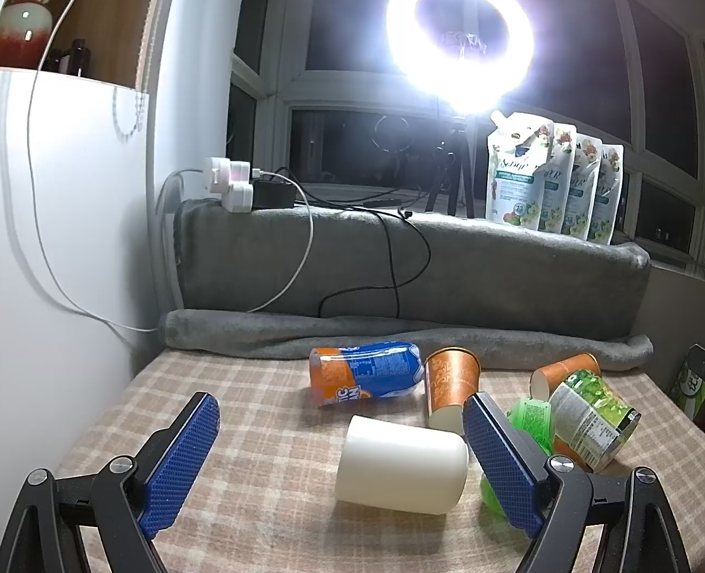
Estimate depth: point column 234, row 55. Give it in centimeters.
approx. 64.8 cm
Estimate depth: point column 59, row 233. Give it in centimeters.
approx. 26.3 cm
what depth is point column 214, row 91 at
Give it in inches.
approx. 23.5 in
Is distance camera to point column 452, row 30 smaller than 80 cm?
yep
